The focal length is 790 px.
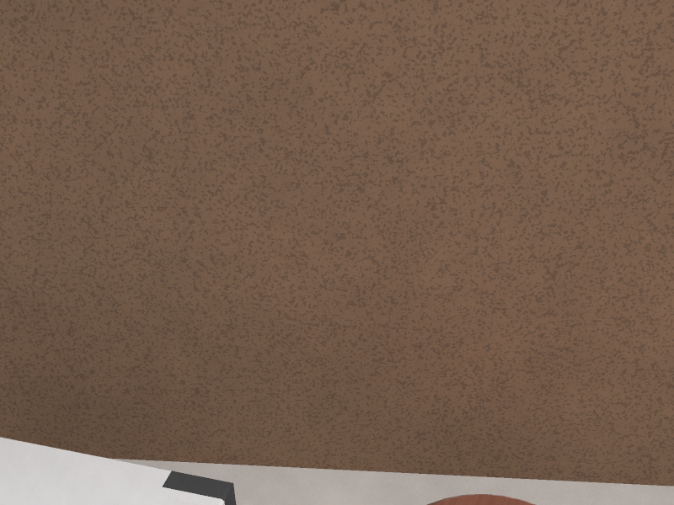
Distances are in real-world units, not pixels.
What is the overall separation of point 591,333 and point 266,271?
0.126m

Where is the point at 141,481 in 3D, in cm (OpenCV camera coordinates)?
(-6.2, 7.2, 25.0)

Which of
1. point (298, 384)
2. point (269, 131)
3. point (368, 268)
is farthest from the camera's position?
point (298, 384)

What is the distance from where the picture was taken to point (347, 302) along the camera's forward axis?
305 mm

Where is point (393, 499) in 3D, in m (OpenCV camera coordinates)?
(0.024, 0.105, 0.338)

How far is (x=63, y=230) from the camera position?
30.0 cm

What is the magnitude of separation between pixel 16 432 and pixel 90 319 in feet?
0.262

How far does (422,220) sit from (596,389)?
0.104 m

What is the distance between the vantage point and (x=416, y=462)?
0.346 m

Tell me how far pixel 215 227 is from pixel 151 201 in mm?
25

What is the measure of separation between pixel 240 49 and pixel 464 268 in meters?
0.112

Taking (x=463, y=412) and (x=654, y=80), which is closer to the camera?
(x=654, y=80)

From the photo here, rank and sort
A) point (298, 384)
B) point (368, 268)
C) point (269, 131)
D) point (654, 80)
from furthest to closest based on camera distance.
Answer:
point (298, 384), point (368, 268), point (269, 131), point (654, 80)

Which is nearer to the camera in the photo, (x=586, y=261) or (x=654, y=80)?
(x=654, y=80)

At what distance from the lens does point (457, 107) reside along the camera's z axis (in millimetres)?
261

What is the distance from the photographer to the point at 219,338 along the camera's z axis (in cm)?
32.0

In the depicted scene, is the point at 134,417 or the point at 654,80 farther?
the point at 134,417

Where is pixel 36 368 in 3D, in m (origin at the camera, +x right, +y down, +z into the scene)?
(-0.127, 0.049, 0.337)

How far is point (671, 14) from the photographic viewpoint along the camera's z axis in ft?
0.787

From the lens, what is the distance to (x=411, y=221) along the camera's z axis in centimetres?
28.5

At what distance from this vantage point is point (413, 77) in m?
0.257

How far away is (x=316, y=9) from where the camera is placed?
0.248 meters

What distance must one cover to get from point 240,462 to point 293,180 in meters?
0.144
